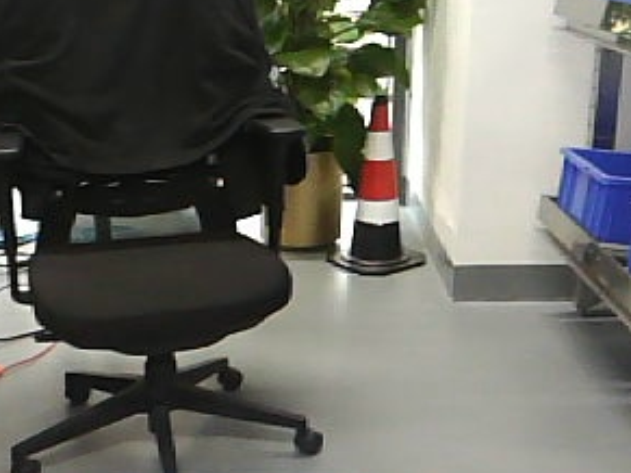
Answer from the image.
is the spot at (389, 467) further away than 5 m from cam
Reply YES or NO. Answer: NO
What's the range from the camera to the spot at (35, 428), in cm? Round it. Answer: That's 230 cm.
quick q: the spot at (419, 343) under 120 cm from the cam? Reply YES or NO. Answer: NO
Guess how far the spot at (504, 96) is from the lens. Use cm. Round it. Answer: Looks like 280 cm.
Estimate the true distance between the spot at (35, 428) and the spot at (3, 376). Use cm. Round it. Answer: It comes to 29 cm.
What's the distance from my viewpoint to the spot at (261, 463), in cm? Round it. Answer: About 218 cm from the camera.
